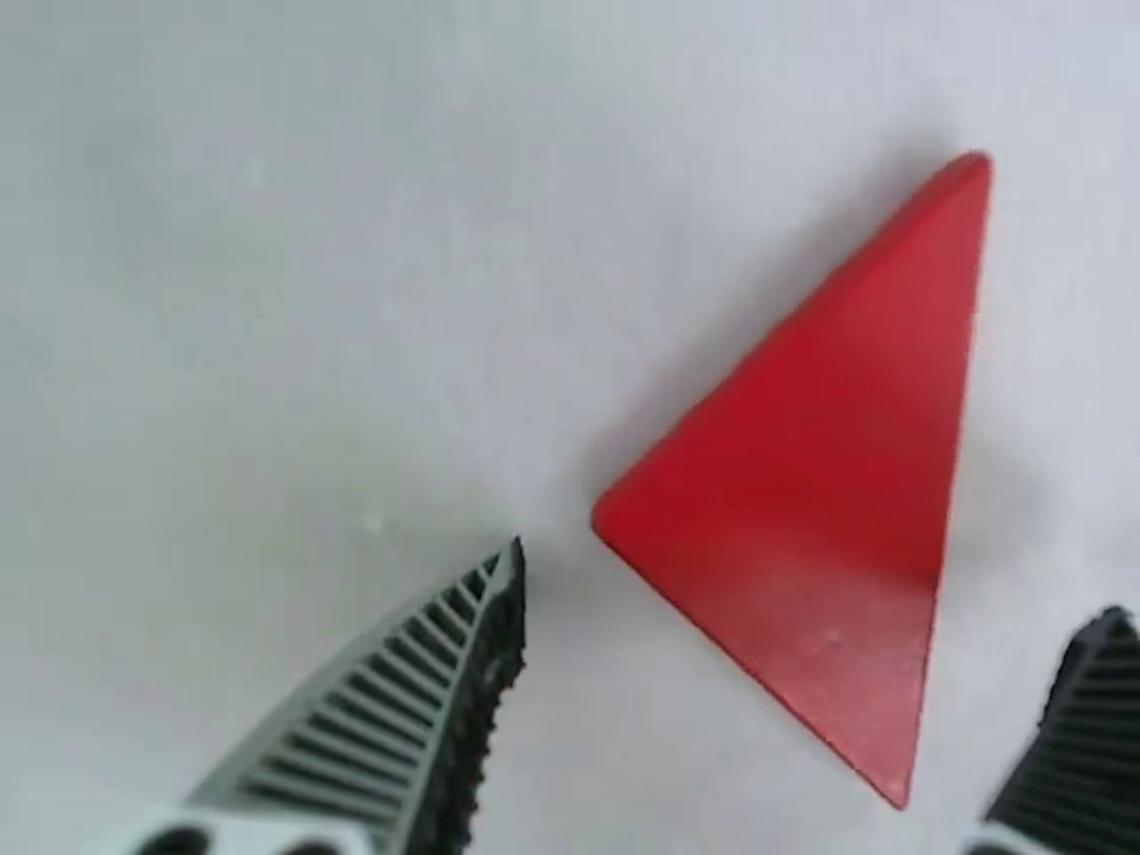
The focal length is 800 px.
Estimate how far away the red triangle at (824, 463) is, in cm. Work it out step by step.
Real size ≈ 4.3 cm
Opposite edges: (660, 440), (952, 482)
Size in pixels = √((952 - 660)² + (482 - 440)²) = 295 px
Depth = focal length · real size / size in pixels = 800 · 4.3 / 295 = 11.7 cm
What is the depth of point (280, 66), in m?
0.104
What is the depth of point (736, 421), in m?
0.114
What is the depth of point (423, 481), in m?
0.123
